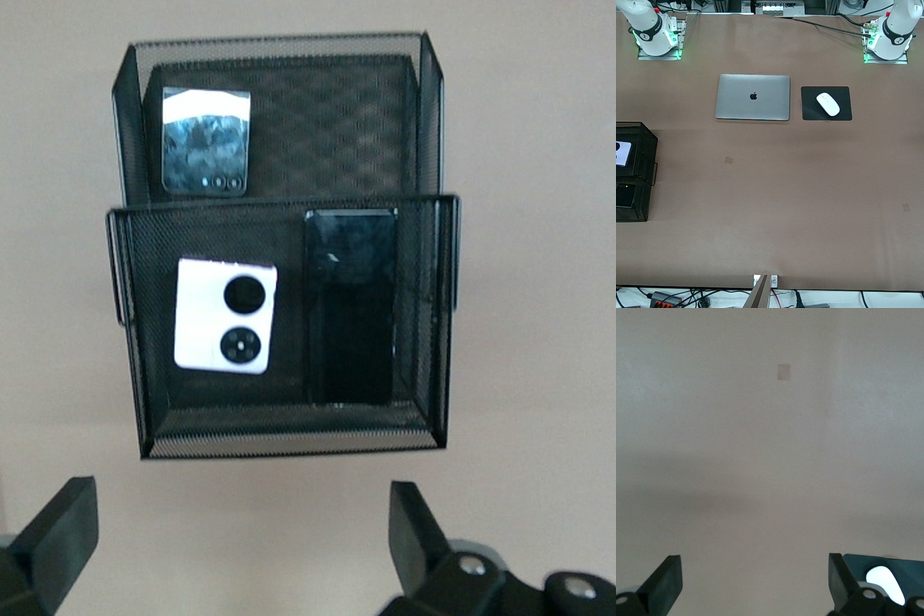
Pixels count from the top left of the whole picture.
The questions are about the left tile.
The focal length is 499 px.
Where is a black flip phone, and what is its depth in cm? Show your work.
Pixel: (206, 140)
Edges: (162, 141), (248, 141)
Apparent span = 248 - 162 = 86 px
Physical span ~ 7.2 cm
Distance from the camera = focal length * physical span / apparent span = 499 * 7.2 / 86 = 41.8 cm
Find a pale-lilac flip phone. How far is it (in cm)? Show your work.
Pixel: (225, 317)
Edges: (218, 372), (228, 263)
Apparent span = sqrt((228 - 218)**2 + (372 - 263)**2) = 109 px
Physical span ~ 8.6 cm
Distance from the camera = focal length * physical span / apparent span = 499 * 8.6 / 109 = 39.4 cm
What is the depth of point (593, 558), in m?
0.591
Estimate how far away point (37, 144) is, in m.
0.490
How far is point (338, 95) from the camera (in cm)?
48.1
